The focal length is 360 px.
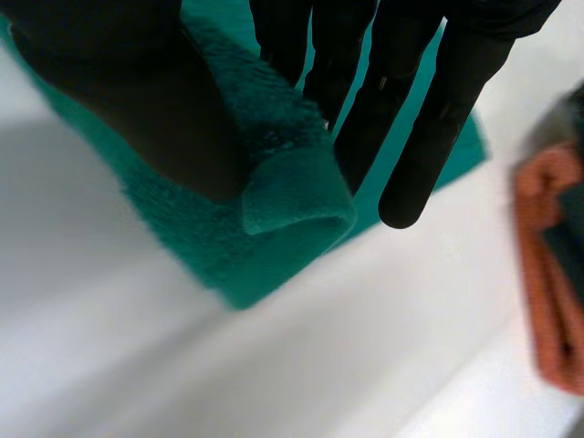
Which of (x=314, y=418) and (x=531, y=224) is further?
(x=531, y=224)

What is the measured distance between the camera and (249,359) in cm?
18.6

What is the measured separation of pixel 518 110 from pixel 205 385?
1.188ft

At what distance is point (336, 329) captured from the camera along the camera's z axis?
21.4 centimetres

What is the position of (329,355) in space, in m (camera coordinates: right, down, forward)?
(0.024, 0.082, 0.210)

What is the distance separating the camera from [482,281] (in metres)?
0.29

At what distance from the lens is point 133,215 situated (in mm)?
166

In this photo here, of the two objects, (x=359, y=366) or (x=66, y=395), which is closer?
(x=66, y=395)

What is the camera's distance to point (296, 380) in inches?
7.78

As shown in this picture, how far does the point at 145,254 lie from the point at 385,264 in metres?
0.15

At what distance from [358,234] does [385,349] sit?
7.7cm

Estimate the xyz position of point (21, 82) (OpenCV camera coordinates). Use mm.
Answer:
(-114, -57, 151)

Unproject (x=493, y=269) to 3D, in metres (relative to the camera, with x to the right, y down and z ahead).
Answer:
(0.169, 0.044, 0.295)

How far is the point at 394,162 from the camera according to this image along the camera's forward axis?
25.3 centimetres

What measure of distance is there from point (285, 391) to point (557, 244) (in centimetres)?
23.0

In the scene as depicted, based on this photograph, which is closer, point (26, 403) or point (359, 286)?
point (26, 403)

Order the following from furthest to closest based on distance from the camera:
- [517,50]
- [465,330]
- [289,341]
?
1. [517,50]
2. [465,330]
3. [289,341]

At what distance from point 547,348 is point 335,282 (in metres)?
0.20

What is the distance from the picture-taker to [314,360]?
8.06 inches

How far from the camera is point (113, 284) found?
16.0 centimetres

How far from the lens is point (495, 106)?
0.33 m

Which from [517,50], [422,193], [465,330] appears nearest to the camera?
[422,193]

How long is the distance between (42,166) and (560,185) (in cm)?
33.0
